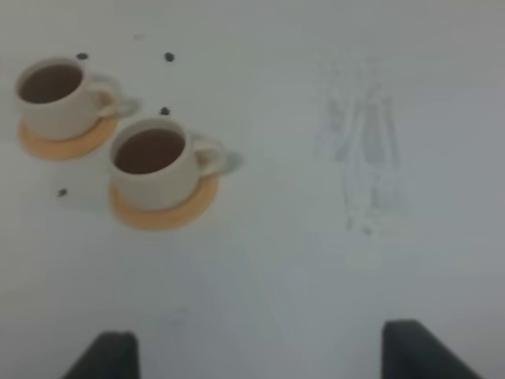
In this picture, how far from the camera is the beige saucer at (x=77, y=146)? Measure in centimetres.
roughly 50 centimetres
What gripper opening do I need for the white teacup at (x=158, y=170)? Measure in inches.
roughly 2 inches
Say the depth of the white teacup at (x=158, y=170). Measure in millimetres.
roughly 459 millimetres
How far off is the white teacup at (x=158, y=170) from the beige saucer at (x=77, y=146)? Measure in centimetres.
roughly 8 centimetres
